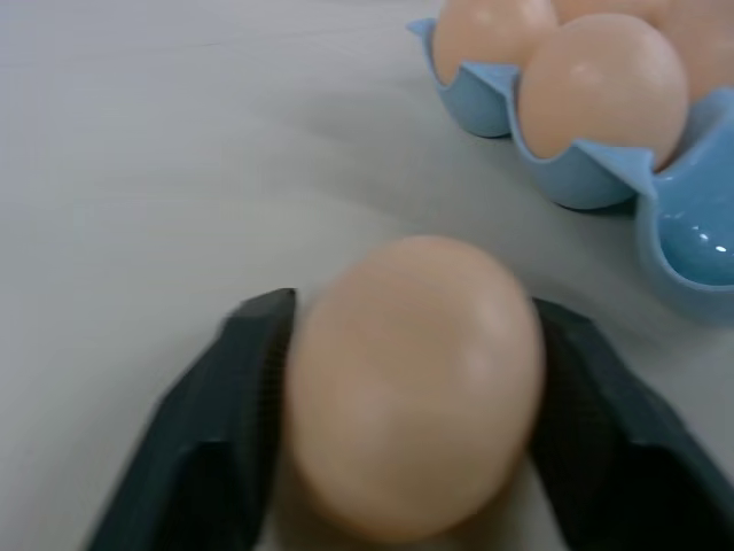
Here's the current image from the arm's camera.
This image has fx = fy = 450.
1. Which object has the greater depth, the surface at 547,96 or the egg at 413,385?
The surface at 547,96.
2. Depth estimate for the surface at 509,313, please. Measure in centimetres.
About 7.3 cm.
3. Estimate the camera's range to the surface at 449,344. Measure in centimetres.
About 6.8 cm.
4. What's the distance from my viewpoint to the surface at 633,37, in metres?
About 0.102 m.
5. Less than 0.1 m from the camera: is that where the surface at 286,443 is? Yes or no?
Yes.
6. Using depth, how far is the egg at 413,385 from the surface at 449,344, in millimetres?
About 8 mm.
